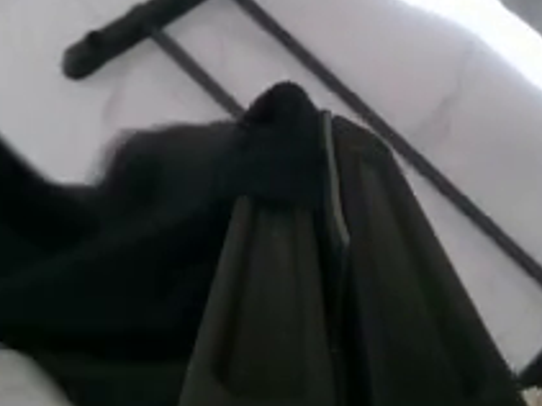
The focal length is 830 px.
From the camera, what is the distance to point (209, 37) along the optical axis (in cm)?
119.6

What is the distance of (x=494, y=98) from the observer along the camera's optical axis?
1218 mm

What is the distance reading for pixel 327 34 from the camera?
122.9 centimetres

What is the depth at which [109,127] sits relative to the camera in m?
1.104

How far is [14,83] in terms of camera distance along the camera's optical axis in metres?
1.108

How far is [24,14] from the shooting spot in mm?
1158

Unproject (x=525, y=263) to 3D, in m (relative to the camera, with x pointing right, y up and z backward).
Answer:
(0.335, -0.079, -1.114)

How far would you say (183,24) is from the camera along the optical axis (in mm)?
1198

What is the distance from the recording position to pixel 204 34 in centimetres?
119.6

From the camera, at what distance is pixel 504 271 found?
111.0 cm

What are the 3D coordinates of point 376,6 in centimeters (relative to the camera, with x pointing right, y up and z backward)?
(15.8, 30.0, -125.9)
